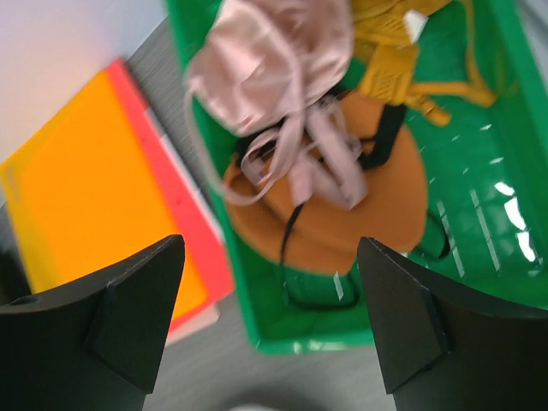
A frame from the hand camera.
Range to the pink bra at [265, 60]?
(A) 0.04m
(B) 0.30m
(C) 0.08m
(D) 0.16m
(B) 0.30m
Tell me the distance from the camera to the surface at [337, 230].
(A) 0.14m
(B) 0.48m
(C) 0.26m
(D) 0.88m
(C) 0.26m
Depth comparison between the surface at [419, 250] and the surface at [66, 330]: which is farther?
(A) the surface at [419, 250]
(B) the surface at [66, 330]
(A) the surface at [419, 250]
